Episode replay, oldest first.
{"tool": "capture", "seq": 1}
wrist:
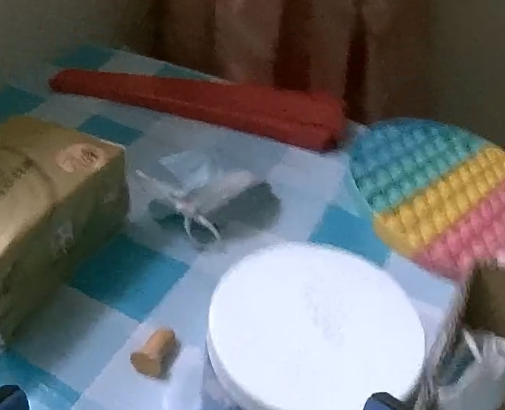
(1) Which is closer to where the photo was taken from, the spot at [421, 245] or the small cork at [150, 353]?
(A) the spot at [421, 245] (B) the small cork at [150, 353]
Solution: (B) the small cork at [150, 353]
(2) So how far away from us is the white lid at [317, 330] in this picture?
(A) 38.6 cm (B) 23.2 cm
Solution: (B) 23.2 cm
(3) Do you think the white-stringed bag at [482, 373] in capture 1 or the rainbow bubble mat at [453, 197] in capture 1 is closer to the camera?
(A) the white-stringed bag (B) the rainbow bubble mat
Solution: (A) the white-stringed bag
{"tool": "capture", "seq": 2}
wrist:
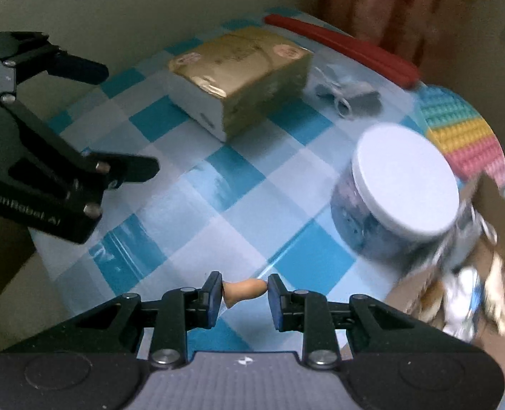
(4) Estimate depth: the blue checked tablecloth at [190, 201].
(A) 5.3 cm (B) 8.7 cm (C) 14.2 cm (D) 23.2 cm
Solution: (D) 23.2 cm
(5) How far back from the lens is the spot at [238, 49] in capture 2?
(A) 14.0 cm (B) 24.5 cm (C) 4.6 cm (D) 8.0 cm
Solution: (B) 24.5 cm
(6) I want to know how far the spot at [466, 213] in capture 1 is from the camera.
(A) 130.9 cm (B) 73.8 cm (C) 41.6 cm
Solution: (C) 41.6 cm
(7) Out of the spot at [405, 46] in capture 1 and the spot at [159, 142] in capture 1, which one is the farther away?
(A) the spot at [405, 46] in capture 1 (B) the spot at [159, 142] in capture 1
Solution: (A) the spot at [405, 46] in capture 1
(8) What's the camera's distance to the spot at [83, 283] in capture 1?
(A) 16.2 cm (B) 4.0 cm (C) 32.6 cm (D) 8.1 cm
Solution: (C) 32.6 cm
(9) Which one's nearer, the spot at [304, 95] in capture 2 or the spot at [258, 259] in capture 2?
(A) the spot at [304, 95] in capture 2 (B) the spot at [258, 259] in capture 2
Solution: (B) the spot at [258, 259] in capture 2
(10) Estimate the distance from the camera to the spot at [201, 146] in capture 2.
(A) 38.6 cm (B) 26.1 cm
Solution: (B) 26.1 cm
